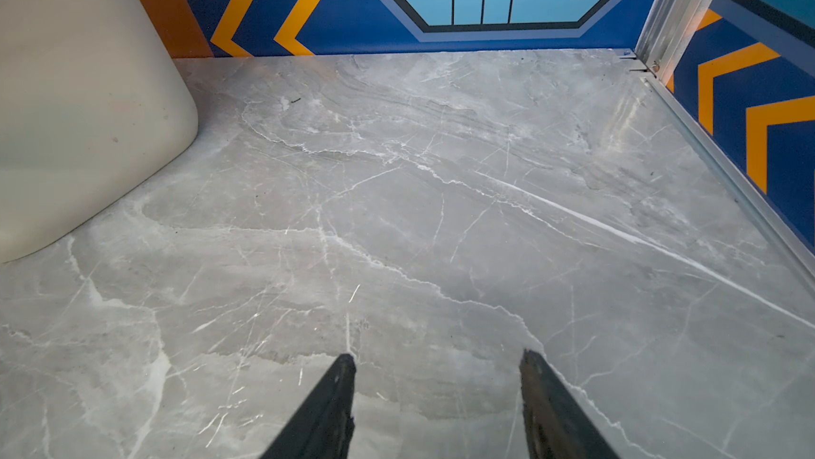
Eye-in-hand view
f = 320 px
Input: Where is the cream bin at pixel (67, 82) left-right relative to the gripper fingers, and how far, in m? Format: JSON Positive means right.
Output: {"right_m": -0.224}
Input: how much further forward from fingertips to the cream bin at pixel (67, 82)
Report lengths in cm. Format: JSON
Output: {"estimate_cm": 14.2}
